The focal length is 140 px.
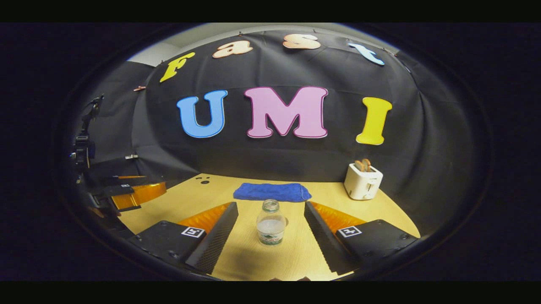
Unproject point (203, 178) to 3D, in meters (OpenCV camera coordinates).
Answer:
(-0.417, 0.162, 0.734)

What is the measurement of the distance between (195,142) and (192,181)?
0.263 metres

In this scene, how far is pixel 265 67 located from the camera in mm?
504

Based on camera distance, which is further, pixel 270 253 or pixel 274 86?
pixel 274 86

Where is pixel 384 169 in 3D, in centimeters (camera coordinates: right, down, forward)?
(64.8, 8.9, 56.7)

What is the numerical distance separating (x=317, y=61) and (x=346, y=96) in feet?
0.771

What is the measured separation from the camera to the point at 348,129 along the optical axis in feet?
1.805

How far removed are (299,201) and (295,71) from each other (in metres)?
0.649

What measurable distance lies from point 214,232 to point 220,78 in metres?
0.727

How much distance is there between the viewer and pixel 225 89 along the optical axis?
0.568 metres

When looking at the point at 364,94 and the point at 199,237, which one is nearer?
the point at 199,237

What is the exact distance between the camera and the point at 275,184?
0.650 m

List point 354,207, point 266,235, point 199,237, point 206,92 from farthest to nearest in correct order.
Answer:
1. point 206,92
2. point 354,207
3. point 266,235
4. point 199,237

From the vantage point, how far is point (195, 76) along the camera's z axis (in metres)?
0.558

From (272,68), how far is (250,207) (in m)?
0.697

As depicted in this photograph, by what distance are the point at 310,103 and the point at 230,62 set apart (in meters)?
0.474

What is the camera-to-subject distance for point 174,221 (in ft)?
1.138

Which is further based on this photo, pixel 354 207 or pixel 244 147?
pixel 244 147

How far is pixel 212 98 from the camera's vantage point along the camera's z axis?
586 mm

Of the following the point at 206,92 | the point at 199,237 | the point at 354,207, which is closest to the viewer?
the point at 199,237

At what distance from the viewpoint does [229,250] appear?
10.80 inches

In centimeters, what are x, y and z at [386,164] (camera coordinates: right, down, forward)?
(64.8, 6.1, 55.8)

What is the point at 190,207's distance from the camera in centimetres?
45.4
